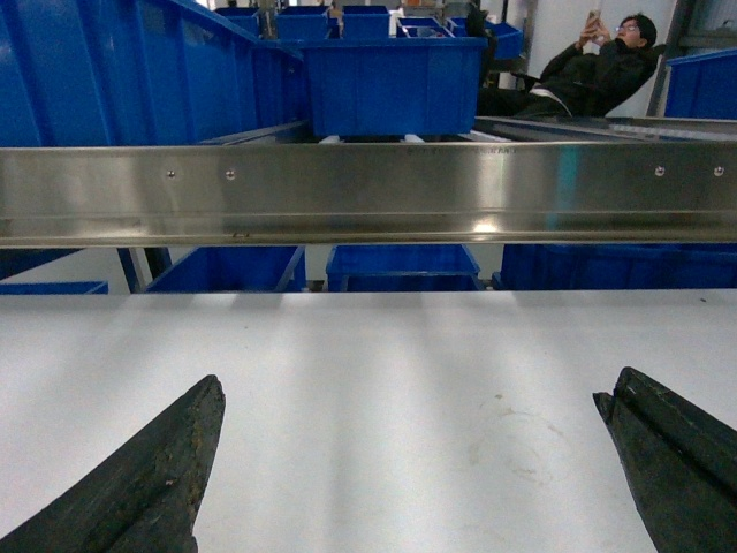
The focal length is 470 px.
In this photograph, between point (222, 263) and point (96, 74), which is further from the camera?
point (222, 263)

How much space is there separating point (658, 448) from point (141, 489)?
3.54 inches

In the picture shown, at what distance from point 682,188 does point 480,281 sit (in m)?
0.74

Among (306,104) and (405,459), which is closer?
(405,459)

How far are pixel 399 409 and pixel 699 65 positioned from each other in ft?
4.05

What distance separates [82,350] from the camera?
18.17 inches

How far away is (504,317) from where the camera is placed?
508mm

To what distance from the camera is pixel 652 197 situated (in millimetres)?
458

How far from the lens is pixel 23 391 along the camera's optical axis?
1.357ft

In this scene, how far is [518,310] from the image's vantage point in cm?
52.0

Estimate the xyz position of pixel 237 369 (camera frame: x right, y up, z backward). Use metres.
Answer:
(-0.134, -0.076, -0.437)

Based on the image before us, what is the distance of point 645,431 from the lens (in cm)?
9.1

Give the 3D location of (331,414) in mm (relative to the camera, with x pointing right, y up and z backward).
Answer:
(-41, -105, -387)

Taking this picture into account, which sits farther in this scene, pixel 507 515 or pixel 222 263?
pixel 222 263

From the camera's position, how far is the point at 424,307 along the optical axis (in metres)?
0.53

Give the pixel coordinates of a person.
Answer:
(599, 69)

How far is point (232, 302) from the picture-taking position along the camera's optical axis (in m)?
0.53

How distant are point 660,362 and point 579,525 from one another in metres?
0.21
